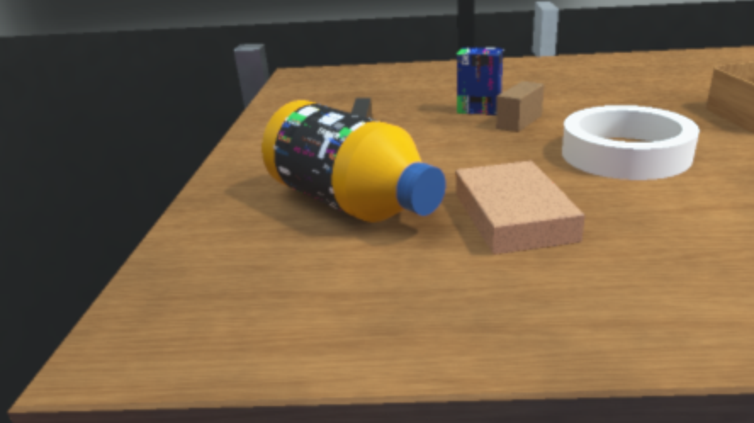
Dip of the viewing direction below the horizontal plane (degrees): 27°
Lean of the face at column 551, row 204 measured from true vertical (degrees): 90°
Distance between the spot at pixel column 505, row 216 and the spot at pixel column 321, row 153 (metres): 0.120 metres
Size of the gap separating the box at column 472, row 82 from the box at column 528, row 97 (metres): 0.016 metres
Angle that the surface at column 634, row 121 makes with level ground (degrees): 90°
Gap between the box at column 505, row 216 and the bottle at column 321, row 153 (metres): 0.021 metres
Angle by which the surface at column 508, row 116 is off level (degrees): 90°
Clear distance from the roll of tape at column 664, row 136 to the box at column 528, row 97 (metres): 0.047 metres
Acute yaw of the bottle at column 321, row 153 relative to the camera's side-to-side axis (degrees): 47°
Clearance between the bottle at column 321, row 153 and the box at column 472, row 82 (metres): 0.165 metres
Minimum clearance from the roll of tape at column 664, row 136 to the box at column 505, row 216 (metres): 0.049 metres
